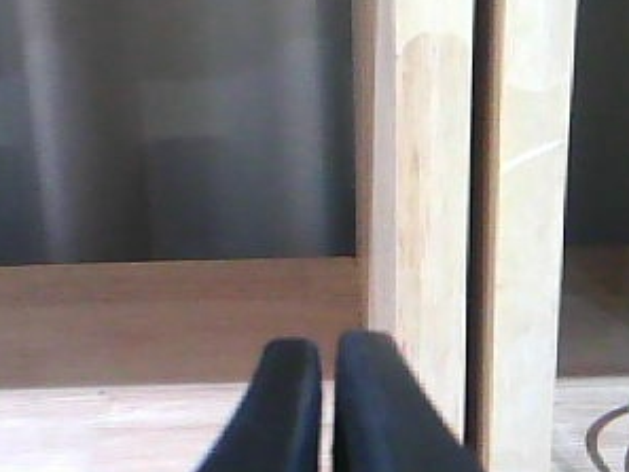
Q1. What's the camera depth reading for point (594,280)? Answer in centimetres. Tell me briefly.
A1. Somewhere near 56.1cm.

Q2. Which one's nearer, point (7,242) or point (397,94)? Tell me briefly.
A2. Going with point (397,94).

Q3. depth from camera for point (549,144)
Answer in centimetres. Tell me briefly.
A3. Somewhere near 25.2cm.

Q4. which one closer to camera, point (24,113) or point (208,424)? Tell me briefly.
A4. Going with point (208,424).

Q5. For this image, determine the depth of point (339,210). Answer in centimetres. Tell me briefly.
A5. About 63.7cm.

